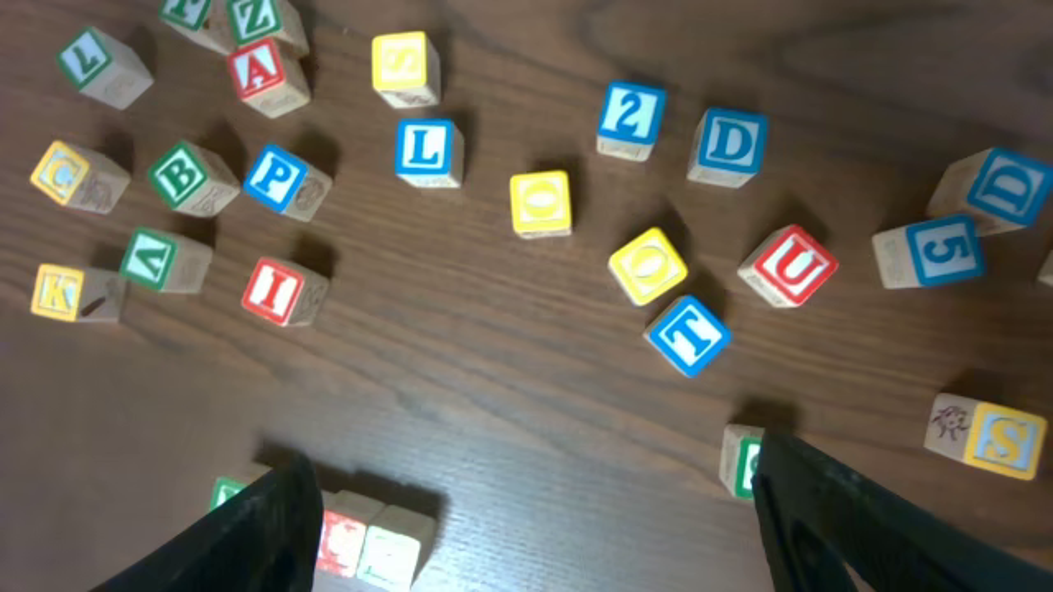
Q1. Does nudging the green-faced cube seen at (194, 183) on its left side, as the camera sees it, move it closer or farther, relative to the yellow cube seen at (649, 268)?
A1. Closer

Q2. From which side of the photo should a sideways-moving cover start so that the yellow cube seen at (649, 268) stays visible longer than the green-faced cube seen at (194, 183), right or left?
A2. Left

Q3. To spot the red-faced cube seen at (787, 268) near the beginning of an edge-to-edge sweep of the photo, should the sweep begin at the right or left edge?
A3. Right

